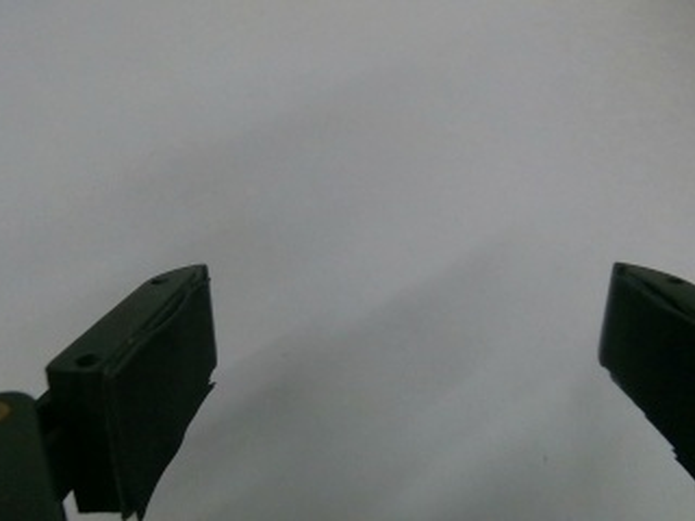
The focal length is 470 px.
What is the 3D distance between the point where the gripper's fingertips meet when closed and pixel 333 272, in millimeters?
32

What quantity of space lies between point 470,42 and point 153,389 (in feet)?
0.562

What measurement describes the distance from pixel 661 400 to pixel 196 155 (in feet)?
0.471

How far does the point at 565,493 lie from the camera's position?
0.380 feet

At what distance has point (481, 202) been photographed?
0.498 ft

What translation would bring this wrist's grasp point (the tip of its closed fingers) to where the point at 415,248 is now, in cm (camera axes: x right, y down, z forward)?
(0.9, -1.1, 3.1)

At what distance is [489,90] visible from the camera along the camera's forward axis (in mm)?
172

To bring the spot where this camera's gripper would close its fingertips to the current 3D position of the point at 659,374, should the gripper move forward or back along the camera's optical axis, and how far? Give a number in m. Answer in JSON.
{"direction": "back", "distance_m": 0.034}

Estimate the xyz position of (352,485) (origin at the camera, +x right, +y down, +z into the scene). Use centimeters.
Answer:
(0.1, 5.6, 11.7)

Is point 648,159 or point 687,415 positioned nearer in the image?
point 687,415

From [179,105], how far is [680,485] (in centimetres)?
18.9

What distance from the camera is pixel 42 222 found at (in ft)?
0.482

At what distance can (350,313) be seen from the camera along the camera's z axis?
136 mm

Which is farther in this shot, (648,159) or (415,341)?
(648,159)

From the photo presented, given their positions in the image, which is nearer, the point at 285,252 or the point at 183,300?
the point at 183,300

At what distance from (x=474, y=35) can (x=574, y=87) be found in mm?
44

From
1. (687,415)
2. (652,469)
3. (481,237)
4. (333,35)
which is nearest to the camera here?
(687,415)

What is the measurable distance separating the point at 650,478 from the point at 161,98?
0.189 metres

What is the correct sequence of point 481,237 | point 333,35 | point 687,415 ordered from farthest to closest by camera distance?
point 333,35, point 481,237, point 687,415

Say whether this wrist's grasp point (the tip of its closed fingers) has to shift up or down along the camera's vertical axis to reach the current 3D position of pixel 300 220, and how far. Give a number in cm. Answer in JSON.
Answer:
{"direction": "up", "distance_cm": 2.0}

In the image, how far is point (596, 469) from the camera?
0.118m

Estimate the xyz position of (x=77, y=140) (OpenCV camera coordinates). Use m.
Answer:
(-0.091, -0.041, 0.160)

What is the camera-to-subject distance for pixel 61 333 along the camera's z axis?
0.132 metres

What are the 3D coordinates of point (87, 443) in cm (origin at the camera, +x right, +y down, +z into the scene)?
(-3.4, 2.4, 6.2)

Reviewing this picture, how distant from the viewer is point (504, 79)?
0.572ft

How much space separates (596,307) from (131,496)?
0.127 meters

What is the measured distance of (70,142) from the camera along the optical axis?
0.525ft
